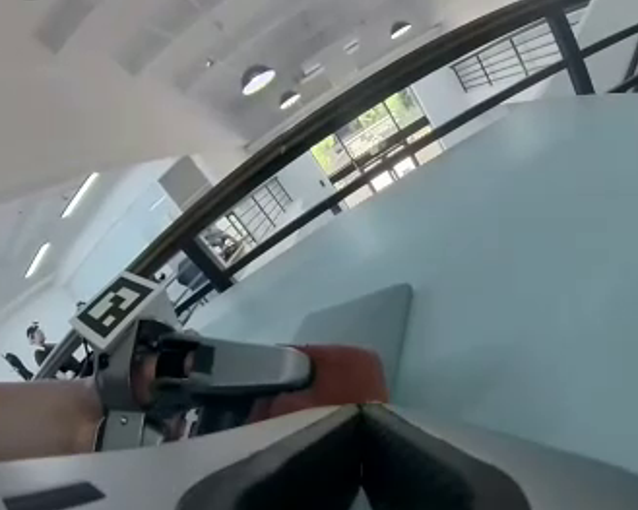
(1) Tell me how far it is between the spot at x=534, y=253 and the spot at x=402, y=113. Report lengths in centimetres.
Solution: That's roughly 721.0 centimetres.
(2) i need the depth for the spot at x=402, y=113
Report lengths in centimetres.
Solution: It's about 634.5 centimetres away.
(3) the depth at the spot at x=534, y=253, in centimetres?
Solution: 21.4 centimetres or so.
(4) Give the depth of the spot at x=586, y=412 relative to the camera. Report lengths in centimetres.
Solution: About 9.9 centimetres.
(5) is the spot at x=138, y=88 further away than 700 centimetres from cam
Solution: nope
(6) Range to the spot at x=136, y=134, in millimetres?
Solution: 3530 millimetres from the camera.
